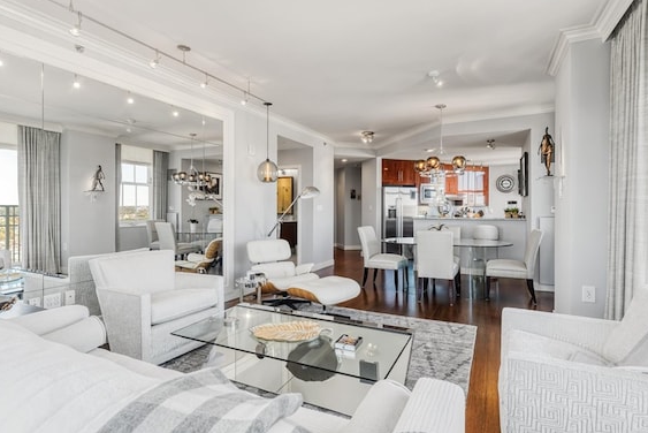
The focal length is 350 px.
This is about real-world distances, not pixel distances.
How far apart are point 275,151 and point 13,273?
3529mm

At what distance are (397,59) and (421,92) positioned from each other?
3.67 ft

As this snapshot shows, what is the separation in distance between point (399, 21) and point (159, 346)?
9.95 feet

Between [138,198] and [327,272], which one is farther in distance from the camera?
[327,272]

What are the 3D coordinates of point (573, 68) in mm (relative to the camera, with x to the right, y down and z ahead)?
(2067, -1222, 2827)

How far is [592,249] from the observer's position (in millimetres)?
2720

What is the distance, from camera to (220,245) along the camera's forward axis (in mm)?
4564

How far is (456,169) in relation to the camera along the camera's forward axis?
6211 millimetres

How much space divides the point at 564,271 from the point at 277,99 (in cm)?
380

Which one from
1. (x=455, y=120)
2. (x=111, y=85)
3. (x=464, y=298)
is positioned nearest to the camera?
(x=111, y=85)

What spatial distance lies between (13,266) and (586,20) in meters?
4.80

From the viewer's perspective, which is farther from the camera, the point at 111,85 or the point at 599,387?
the point at 111,85

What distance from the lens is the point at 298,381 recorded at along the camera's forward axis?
7.22ft

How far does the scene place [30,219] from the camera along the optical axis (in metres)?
2.92

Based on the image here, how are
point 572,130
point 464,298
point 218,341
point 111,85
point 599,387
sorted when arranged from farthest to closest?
point 464,298 > point 111,85 > point 572,130 > point 218,341 > point 599,387

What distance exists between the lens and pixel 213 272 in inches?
178

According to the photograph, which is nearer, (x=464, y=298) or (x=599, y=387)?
(x=599, y=387)

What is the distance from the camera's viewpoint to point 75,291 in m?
3.13

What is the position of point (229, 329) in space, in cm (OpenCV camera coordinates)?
(-64, 78, 242)

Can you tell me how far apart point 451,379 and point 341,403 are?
84 cm

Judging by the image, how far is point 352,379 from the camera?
226 cm

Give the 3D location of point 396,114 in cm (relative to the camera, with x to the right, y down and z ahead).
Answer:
(114, -159, 546)

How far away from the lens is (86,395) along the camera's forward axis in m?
0.75
